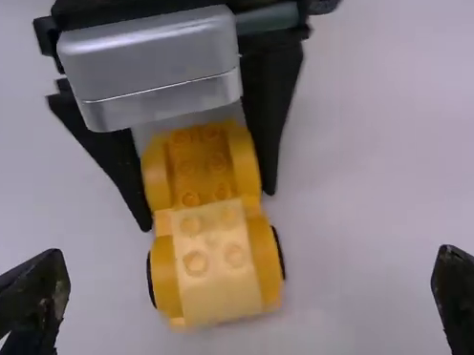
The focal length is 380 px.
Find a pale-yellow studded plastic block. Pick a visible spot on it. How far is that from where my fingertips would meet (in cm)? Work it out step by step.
Where the fingertips would meet: at (251, 268), depth ≈ 9.5 cm
Pale-yellow studded plastic block: at (214, 258), depth ≈ 15.3 cm
Forward = object depth − fingertip depth = 15.3 − 9.5 = 5.8 cm
Right of the fingertips ≈ -1.5 cm
Down from the fingertips ≈ 1.7 cm
Total distance = √(forward² + right² + down²) = √(5.8² + (-1.5)² + 1.7²) = 6.2 cm
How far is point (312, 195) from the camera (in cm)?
20.3
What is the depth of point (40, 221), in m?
0.20
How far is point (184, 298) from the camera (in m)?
0.15
